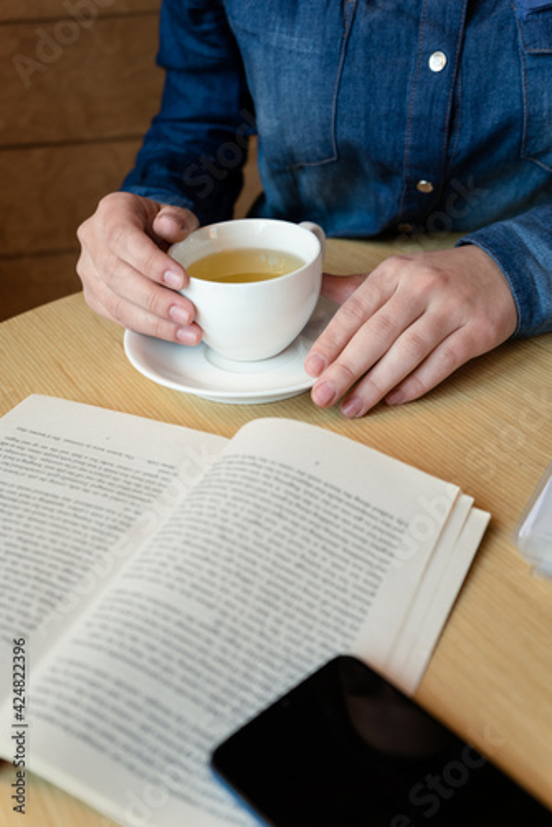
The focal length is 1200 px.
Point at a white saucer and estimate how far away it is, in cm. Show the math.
Position in the image: (227, 372)
Opposite edges: (138, 369), (303, 363)
Span in pixels = √((303 − 138)² + (369 − 363)²) = 165 px
Actual span ≈ 11.9 cm
Depth = focal length × actual span ÷ span in pixels = 1200 × 11.9 ÷ 165 = 86.5 cm
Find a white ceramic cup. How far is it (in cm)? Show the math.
Position in the image: (253, 300)
Opposite edges: (217, 353), (290, 224)
Span in pixels = √((290 − 217)² + (353 − 224)²) = 148 px
Actual span ≈ 10.3 cm
Depth = focal length × actual span ÷ span in pixels = 1200 × 10.3 ÷ 148 = 83.5 cm
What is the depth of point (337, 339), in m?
0.83
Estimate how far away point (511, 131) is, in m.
1.01
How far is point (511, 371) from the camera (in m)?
0.87
